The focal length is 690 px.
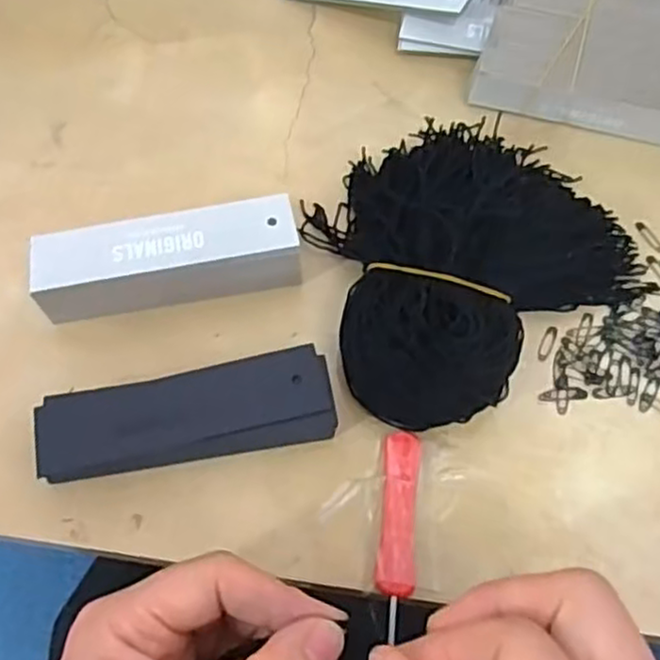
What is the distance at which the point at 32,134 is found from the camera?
38.7 cm

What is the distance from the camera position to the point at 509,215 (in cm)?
33.9

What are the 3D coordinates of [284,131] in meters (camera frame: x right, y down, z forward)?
(-0.027, -0.117, 0.396)

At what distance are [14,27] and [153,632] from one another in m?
0.386

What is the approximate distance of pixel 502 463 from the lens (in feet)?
1.040

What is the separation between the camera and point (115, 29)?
1.398 ft

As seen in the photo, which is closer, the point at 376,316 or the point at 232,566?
the point at 232,566

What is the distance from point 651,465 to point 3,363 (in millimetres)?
297

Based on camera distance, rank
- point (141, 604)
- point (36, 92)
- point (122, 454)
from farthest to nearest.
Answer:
1. point (36, 92)
2. point (122, 454)
3. point (141, 604)

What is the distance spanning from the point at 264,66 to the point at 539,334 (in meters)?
0.228

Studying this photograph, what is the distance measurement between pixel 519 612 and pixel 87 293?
0.763 ft

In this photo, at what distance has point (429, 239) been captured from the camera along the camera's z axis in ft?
1.053

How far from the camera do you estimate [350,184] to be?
37.4 centimetres

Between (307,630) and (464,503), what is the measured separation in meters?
0.103

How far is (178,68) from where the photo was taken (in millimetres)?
415

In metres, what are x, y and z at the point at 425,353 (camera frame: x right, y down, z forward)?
(0.038, 0.008, 0.295)

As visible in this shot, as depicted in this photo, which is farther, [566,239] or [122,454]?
[566,239]

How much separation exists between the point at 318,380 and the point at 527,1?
0.240 metres

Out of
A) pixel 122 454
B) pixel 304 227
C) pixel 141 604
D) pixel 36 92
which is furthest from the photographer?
pixel 36 92

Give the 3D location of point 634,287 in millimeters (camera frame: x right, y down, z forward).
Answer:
(145, -22, 354)

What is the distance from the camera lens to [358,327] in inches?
12.10

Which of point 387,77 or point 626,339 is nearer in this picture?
point 626,339

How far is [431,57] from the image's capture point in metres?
0.419
